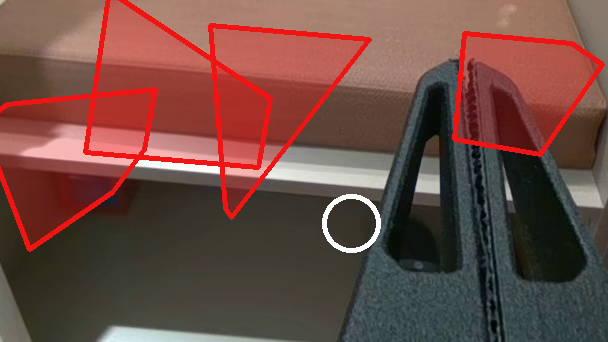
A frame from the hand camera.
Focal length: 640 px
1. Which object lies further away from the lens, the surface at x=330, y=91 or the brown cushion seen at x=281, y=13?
brown cushion seen at x=281, y=13
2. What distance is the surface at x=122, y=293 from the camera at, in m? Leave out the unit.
1.01
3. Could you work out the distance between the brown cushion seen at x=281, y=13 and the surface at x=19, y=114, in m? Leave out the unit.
0.30
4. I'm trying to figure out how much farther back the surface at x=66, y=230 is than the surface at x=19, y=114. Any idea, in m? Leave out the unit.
0.35
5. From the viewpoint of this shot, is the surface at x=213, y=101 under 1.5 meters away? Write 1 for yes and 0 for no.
1
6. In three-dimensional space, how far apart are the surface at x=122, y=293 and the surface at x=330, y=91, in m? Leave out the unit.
0.53
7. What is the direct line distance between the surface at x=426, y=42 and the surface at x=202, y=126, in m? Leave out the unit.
0.26
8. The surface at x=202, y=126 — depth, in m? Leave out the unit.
0.70
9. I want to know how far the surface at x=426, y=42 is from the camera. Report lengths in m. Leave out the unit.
0.70
